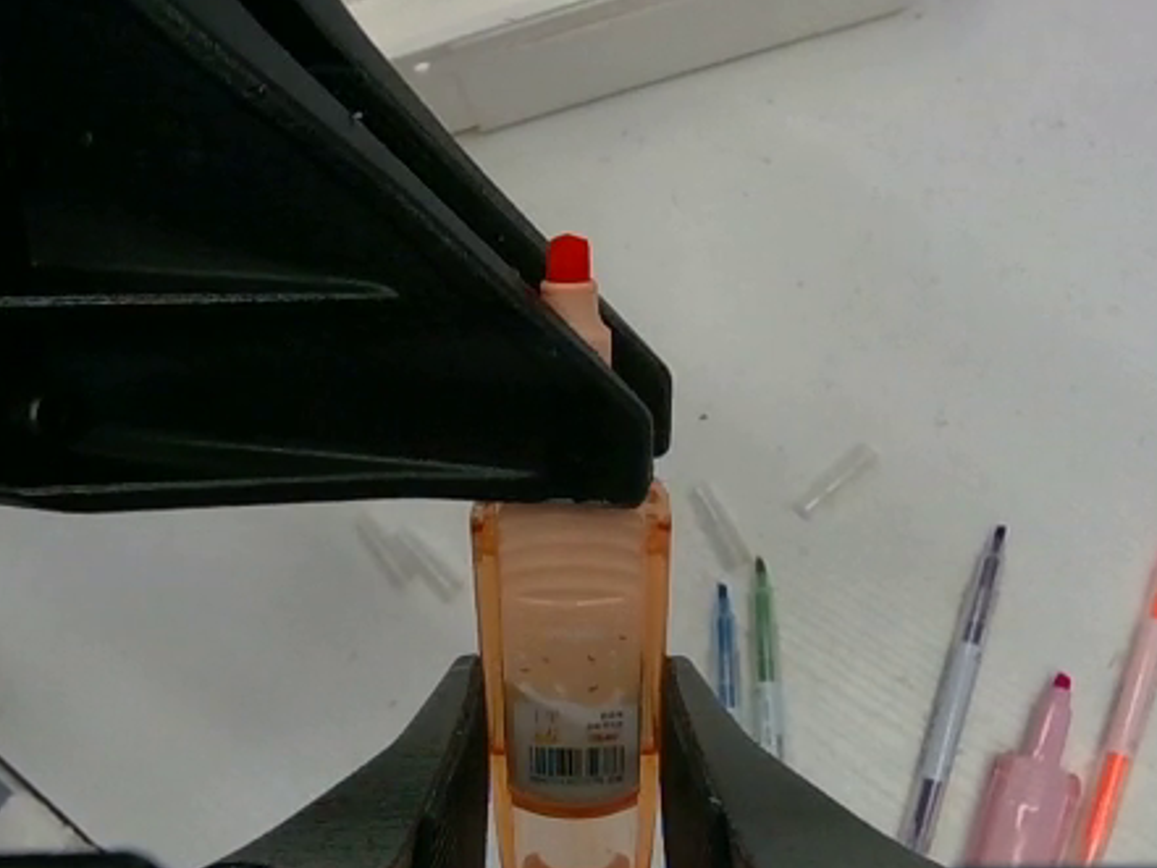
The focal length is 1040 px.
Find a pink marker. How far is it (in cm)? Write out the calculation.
Location: (1029, 801)
Opposite edges: (995, 761), (1080, 789)
Size in pixels = √((1080 − 995)² + (789 − 761)²) = 89 px
Physical size ≈ 2.8 cm
Depth = focal length × physical size / size in pixels = 1040 × 2.8 / 89 = 32.7 cm
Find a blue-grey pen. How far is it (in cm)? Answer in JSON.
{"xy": [961, 670], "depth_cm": 34.8}
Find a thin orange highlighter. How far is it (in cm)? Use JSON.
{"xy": [1139, 680], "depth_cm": 33.9}
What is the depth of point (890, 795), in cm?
34.7
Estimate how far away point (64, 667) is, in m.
0.40
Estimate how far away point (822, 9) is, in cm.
41.0
